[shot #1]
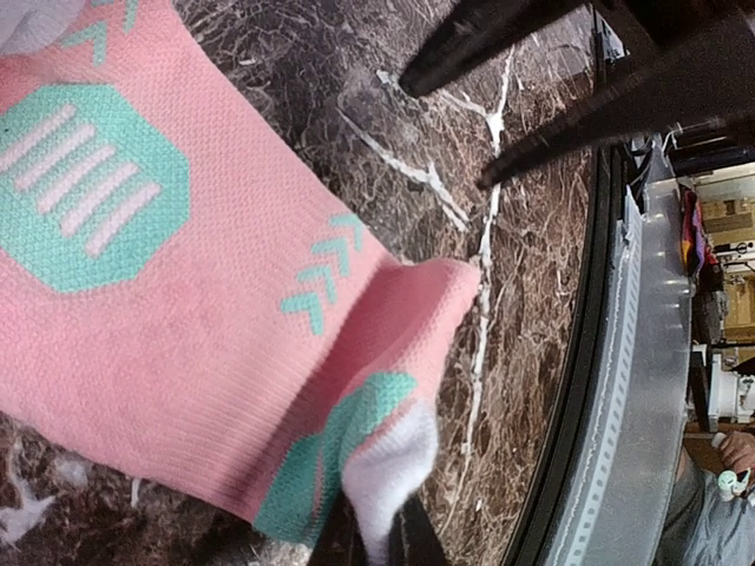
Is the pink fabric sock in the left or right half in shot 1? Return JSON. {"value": "left"}
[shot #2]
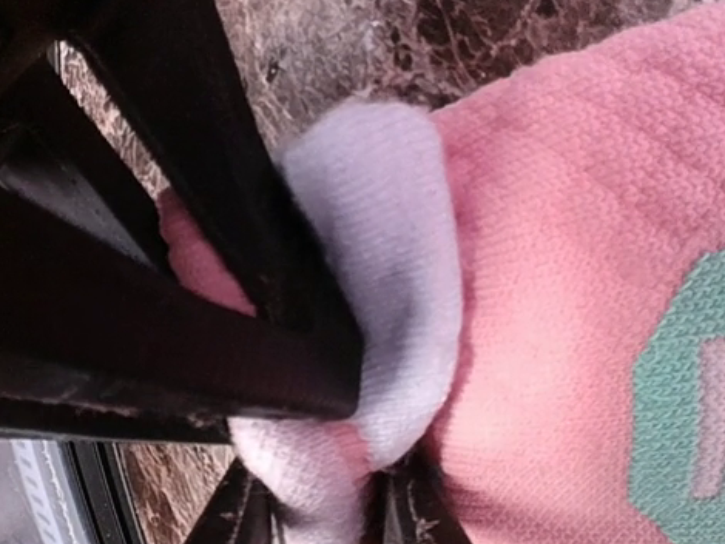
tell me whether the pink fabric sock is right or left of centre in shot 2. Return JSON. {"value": "right"}
